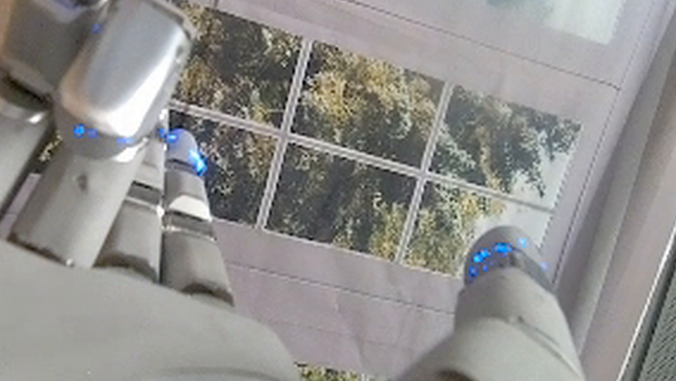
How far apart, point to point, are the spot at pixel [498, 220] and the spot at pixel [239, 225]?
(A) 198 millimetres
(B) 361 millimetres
(B) 361 millimetres
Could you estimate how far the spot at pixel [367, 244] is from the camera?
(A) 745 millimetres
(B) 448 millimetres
(A) 745 millimetres
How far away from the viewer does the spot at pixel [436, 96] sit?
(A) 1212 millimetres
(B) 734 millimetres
(B) 734 millimetres
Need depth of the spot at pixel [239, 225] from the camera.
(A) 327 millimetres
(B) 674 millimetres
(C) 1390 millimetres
(B) 674 millimetres
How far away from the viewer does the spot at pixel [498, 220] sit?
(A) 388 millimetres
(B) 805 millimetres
(B) 805 millimetres
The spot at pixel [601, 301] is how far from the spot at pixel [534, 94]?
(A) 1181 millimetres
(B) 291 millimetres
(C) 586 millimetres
(B) 291 millimetres
